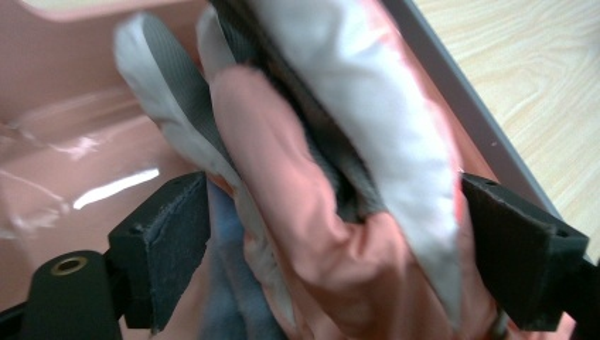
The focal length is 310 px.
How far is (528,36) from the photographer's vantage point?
0.320 m

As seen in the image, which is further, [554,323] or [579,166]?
[579,166]

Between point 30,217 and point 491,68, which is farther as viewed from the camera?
point 491,68

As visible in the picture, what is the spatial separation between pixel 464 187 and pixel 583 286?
3.2 centimetres

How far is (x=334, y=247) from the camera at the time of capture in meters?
0.072

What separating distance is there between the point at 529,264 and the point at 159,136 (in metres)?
0.168

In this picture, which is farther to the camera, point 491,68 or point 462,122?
point 491,68

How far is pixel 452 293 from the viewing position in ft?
0.237

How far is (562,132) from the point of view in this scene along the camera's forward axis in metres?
0.287

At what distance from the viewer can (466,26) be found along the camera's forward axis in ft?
0.950

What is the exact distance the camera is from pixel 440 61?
5.27 inches

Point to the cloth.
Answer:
(338,213)

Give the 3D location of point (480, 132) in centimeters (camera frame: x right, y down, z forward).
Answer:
(7.9, -1.7, 13.4)

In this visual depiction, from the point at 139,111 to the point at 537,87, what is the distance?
1.140 ft

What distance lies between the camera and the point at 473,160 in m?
0.138

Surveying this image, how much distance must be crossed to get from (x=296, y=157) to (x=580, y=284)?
0.065 metres

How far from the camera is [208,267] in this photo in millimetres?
156

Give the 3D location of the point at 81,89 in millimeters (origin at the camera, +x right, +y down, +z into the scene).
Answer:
(-112, -41, 156)
